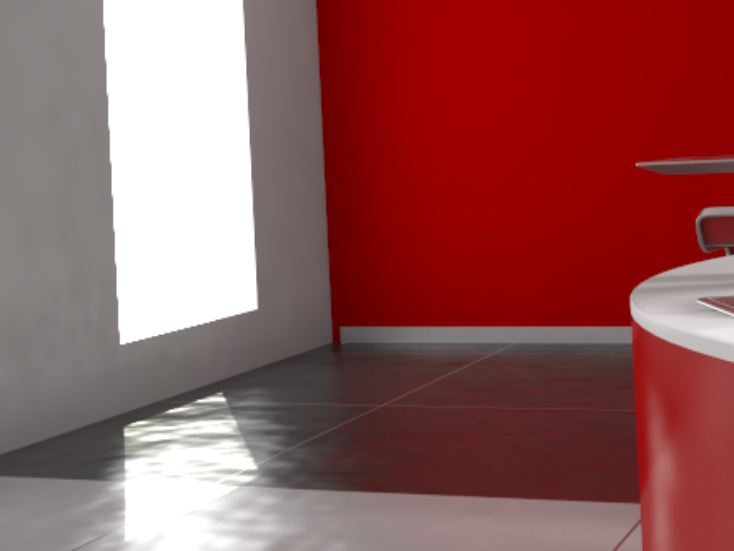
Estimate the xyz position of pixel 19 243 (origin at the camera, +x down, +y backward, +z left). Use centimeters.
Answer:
(-13, -588, 137)

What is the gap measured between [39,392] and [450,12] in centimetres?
335

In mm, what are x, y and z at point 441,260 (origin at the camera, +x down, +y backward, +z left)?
(-86, -8270, -420)

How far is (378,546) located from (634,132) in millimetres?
4149

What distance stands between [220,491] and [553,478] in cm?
109

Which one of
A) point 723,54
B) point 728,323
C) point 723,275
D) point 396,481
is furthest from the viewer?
point 723,54

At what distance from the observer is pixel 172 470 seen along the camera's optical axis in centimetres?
532

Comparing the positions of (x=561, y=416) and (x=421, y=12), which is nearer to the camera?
(x=561, y=416)

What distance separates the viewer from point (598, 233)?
7.90 meters

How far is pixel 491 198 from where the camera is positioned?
812 cm

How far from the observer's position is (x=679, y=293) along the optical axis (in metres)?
2.00

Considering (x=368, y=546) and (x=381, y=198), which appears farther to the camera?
(x=381, y=198)

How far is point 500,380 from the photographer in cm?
690

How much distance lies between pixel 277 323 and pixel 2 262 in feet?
7.77

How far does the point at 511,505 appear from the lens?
4.54m

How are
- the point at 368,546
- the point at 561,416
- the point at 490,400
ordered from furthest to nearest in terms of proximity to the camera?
the point at 490,400, the point at 561,416, the point at 368,546

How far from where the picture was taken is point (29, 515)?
15.6 feet

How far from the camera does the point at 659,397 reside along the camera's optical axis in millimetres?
1744

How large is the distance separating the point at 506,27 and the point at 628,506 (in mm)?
4092

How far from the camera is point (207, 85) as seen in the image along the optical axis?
773 cm

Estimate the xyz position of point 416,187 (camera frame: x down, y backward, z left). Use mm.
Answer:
(-497, -8285, -281)

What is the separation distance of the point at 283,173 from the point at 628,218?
1872 mm
